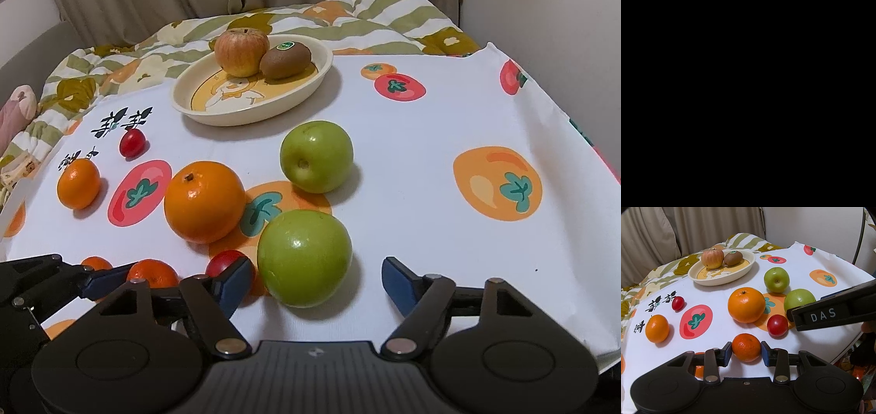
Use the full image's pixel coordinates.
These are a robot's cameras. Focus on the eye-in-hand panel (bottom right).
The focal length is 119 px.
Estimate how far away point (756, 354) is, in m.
0.135
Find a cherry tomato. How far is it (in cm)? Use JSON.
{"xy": [777, 325], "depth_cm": 16.4}
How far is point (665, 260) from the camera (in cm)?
96.1
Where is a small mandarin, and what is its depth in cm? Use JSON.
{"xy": [746, 346], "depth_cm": 13.3}
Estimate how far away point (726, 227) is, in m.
1.065
